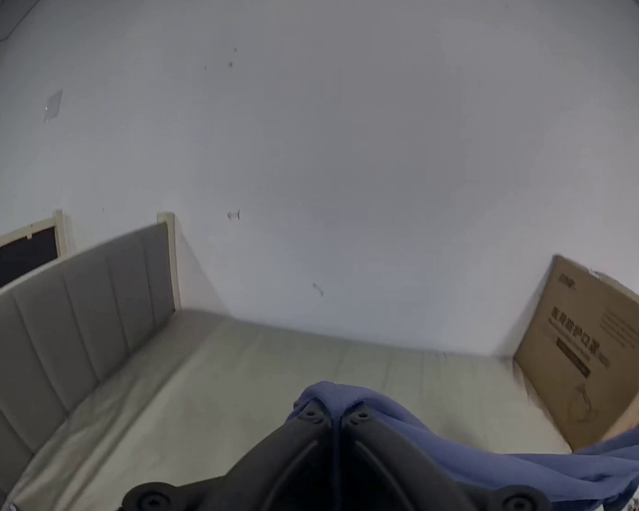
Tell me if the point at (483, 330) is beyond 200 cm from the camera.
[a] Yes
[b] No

b

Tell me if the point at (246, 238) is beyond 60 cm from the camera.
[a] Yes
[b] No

a

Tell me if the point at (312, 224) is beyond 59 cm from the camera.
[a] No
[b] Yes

b

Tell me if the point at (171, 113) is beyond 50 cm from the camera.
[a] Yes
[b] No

a

